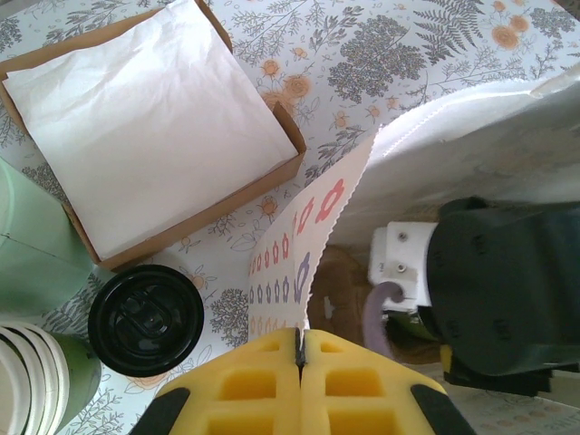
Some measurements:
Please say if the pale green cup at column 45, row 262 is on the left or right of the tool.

left

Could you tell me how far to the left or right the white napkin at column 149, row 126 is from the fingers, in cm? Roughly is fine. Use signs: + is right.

-14

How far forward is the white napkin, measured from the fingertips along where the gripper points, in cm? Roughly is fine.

26

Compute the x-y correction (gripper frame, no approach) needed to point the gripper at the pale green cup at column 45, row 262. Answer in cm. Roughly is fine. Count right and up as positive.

(-18, -6)

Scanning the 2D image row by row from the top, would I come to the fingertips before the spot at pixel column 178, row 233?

no

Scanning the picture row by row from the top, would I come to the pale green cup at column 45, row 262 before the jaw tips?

yes

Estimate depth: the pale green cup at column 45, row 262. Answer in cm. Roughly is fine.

25

